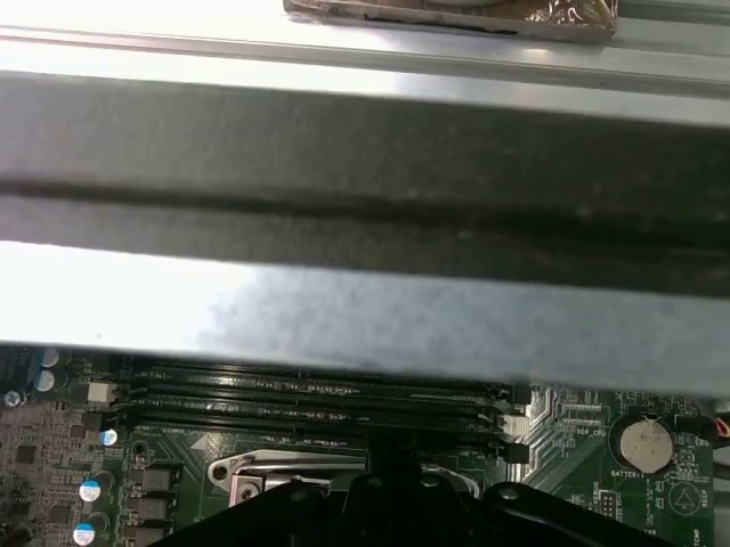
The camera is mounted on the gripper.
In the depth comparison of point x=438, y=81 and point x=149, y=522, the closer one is point x=149, y=522.
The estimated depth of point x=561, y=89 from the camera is 0.217 m.
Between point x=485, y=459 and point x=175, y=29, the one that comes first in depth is point x=485, y=459.
